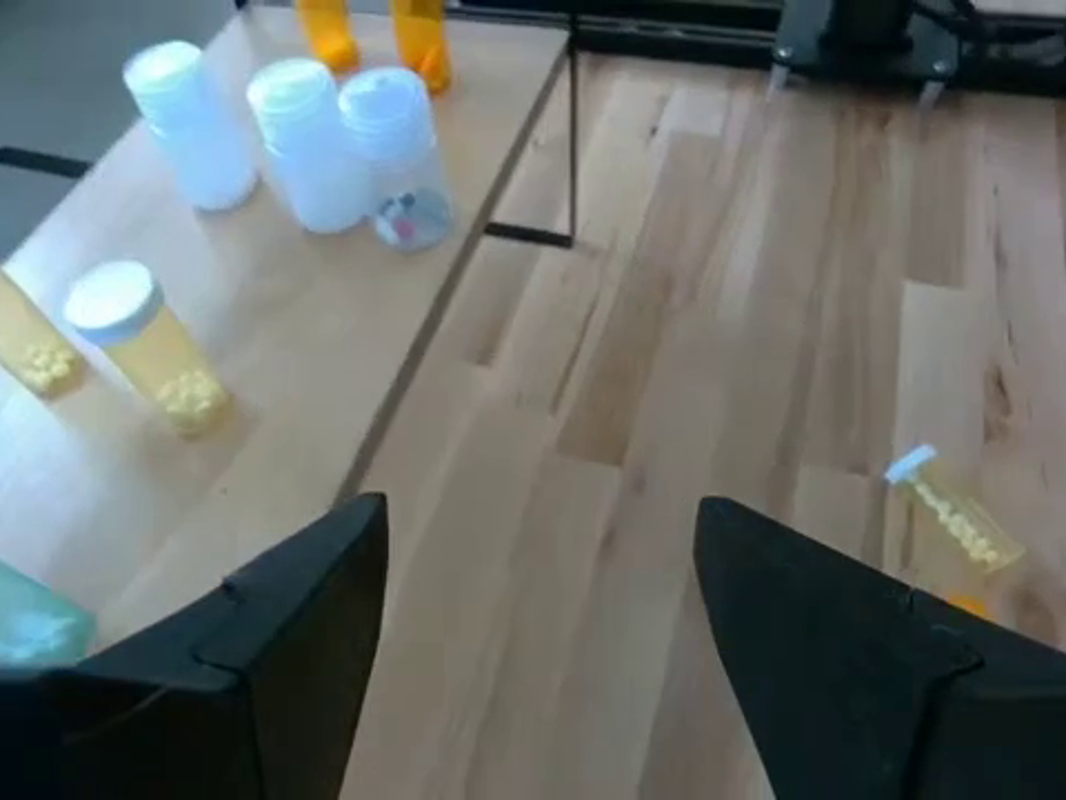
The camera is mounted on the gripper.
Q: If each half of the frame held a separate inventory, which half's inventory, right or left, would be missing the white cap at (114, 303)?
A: right
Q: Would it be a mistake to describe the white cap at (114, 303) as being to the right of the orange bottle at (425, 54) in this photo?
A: yes
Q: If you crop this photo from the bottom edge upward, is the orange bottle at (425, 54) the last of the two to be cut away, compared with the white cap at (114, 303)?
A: yes
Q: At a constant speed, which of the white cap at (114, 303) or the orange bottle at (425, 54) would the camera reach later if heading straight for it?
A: the orange bottle
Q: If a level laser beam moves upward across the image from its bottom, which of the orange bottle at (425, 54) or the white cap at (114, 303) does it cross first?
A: the white cap
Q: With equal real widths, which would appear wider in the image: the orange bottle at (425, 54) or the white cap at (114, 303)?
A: the white cap
